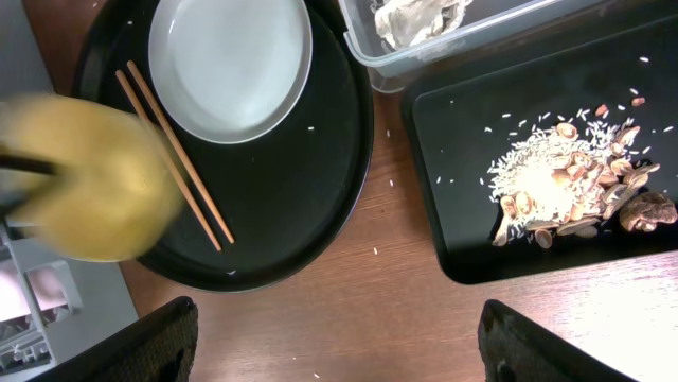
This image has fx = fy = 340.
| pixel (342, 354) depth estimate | 381 millimeters |
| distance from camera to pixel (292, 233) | 375 millimeters |
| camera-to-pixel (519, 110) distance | 308 millimeters |
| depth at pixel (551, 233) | 311 millimeters |
